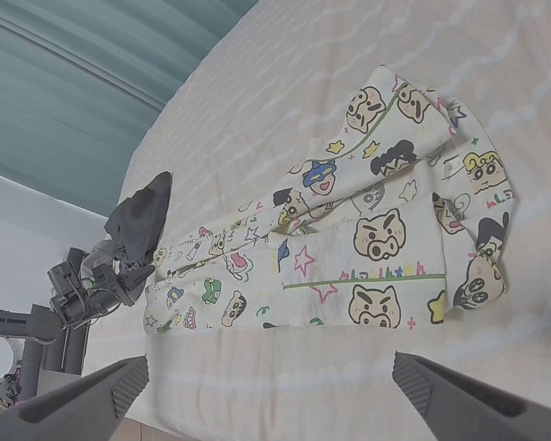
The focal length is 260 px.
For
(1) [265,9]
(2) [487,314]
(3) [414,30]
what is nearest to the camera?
(2) [487,314]

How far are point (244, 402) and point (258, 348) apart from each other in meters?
0.071

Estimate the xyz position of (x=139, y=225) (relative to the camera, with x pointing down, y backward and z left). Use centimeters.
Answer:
(1.3, -65.1, 36.5)

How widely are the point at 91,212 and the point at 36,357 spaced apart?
5.137 feet

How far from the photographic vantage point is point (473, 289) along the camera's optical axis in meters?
0.148

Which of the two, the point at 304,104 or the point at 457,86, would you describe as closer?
the point at 457,86

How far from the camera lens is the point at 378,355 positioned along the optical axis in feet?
0.651

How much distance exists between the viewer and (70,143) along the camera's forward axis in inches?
69.45

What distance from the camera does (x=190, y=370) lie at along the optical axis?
36.2 cm

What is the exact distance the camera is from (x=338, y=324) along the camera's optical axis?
8.81 inches

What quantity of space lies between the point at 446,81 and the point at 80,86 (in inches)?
81.27

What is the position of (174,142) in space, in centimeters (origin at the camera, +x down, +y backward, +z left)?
(-28.9, -91.0, 37.3)

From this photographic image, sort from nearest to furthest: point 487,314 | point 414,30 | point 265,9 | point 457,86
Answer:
point 487,314 < point 457,86 < point 414,30 < point 265,9

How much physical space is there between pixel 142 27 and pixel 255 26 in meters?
0.942

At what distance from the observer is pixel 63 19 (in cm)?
102.9

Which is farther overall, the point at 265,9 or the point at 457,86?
the point at 265,9

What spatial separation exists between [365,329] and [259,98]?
1.586 ft

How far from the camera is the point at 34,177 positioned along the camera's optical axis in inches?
76.31

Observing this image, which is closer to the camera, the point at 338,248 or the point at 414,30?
the point at 338,248

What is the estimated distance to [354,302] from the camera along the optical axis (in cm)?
21.7

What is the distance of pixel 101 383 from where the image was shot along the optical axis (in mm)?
61

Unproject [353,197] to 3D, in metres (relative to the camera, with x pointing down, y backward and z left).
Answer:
(-0.024, -0.279, -0.084)

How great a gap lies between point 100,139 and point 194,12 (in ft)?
4.079
